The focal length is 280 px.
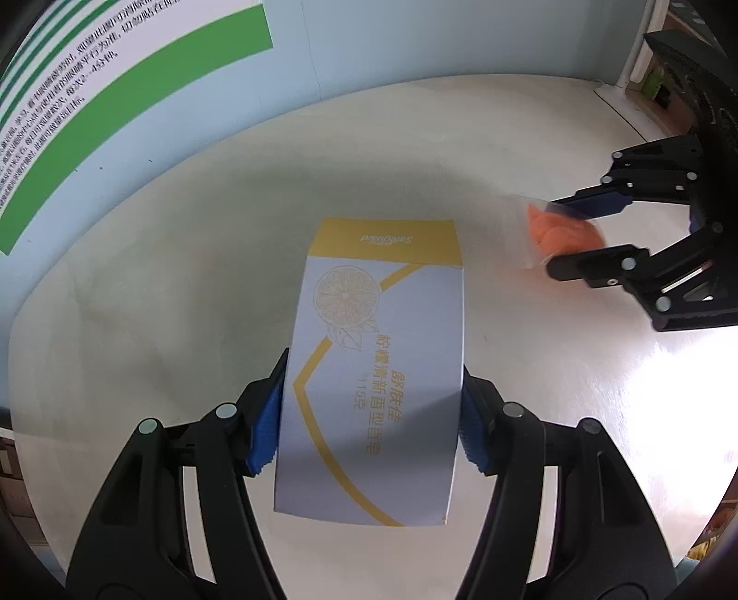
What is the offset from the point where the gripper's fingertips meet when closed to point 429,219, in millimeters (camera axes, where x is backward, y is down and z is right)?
(-45, -79, 37)

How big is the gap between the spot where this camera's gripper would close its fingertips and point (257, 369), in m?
0.07

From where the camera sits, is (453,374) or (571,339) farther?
(571,339)

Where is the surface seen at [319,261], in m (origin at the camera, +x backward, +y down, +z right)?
(-0.096, -0.009, -0.018)

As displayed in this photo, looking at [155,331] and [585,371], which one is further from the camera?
[155,331]

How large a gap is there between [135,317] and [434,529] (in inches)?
9.47

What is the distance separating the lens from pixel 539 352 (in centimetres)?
14.0

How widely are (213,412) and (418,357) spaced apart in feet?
0.21

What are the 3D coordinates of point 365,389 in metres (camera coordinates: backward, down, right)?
(-0.082, 0.030, -0.002)

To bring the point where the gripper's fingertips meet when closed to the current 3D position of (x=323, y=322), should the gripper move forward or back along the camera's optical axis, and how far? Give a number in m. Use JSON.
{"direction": "back", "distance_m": 0.041}

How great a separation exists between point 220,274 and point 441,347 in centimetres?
14.9

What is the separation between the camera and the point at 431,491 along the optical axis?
70 mm

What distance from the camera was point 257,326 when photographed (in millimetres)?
154

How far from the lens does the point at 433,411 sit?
0.260 feet

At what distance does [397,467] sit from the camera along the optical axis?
0.241 feet

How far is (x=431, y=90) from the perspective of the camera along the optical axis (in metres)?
0.24

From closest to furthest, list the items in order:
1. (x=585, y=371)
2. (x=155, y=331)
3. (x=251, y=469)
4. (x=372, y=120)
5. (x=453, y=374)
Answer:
(x=251, y=469), (x=453, y=374), (x=585, y=371), (x=155, y=331), (x=372, y=120)

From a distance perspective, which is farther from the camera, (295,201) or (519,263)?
(295,201)

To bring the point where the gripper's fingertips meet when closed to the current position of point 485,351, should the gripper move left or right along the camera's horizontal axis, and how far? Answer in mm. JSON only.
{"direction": "right", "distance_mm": 62}

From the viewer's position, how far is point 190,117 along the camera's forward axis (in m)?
0.20

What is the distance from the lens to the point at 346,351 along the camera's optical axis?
8.6cm

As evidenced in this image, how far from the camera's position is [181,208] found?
195mm

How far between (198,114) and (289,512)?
12.61 inches

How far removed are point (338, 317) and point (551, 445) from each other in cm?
7.7

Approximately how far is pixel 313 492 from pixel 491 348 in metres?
0.11

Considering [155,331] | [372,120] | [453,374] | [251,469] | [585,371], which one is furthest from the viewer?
[372,120]

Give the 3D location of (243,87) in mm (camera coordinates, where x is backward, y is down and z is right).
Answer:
(-208, -197, -126)
